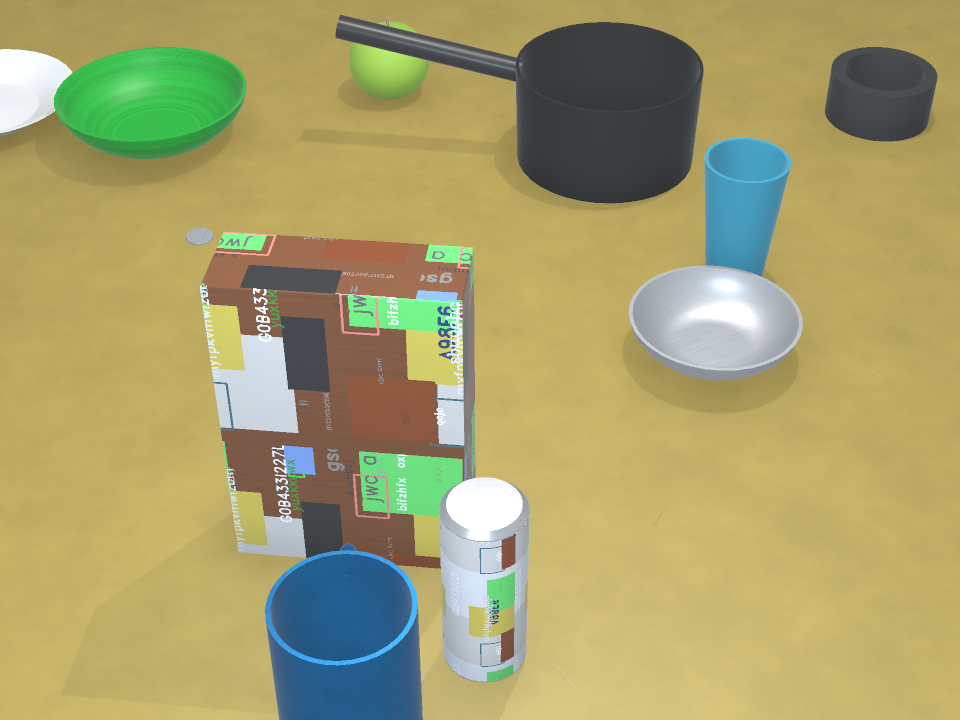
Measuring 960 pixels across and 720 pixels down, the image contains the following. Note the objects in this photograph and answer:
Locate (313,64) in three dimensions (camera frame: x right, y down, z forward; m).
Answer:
(-0.172, -0.306, 1.597)

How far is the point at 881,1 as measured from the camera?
5.593ft

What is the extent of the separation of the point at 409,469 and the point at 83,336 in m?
0.39

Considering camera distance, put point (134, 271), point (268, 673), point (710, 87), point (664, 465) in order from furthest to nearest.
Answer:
point (710, 87)
point (134, 271)
point (664, 465)
point (268, 673)

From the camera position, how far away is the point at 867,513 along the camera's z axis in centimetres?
108.4

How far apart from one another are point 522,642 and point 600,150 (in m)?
0.54

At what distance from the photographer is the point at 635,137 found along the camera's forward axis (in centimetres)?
134.9

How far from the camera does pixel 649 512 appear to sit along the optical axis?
1086mm

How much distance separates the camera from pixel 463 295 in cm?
90.6

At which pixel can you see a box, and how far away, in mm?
[342,390], 953 mm

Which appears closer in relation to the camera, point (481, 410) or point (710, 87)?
point (481, 410)

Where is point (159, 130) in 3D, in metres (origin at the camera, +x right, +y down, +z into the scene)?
(-0.309, -0.221, 1.487)

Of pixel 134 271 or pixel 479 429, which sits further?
pixel 134 271

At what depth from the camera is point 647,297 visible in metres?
1.24

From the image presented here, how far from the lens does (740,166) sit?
50.37 inches

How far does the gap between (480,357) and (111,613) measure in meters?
0.36

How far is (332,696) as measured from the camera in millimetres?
853

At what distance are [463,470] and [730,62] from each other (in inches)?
30.31
